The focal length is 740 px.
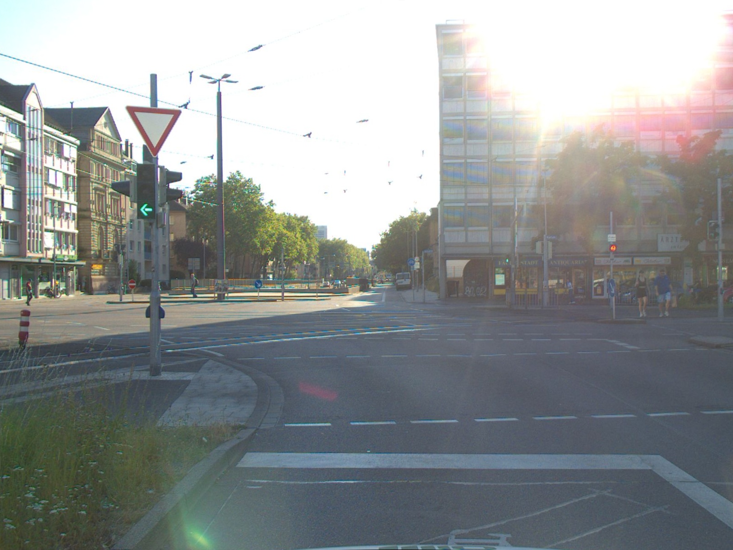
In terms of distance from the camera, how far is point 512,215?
163ft

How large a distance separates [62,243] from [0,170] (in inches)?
552

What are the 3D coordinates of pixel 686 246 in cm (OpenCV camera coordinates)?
(2129, -181, 4836)

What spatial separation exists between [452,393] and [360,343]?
24.8 feet

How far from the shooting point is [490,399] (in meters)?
9.37

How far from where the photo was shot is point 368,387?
10.5 m

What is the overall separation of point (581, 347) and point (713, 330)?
6.08 meters

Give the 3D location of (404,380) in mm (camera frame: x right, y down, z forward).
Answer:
(579, 1525, 11239)

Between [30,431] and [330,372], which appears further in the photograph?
[330,372]

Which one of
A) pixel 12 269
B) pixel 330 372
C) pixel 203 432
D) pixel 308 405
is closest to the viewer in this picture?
pixel 203 432

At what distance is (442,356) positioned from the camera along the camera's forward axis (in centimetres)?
1444

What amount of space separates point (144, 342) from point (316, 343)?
431cm

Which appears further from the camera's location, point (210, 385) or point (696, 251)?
point (696, 251)

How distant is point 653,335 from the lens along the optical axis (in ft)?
61.9

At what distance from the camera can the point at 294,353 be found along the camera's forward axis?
15341 mm

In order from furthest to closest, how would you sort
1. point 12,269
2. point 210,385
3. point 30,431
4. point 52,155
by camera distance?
point 52,155
point 12,269
point 210,385
point 30,431

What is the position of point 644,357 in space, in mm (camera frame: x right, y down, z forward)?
(5398, 1524, 14136)

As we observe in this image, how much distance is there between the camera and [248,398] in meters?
9.54

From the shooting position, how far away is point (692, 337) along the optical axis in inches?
684

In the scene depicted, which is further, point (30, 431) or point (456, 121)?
point (456, 121)

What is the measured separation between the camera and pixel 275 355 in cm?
1487

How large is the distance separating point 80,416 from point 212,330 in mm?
17446

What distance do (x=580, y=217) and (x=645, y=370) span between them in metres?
38.7
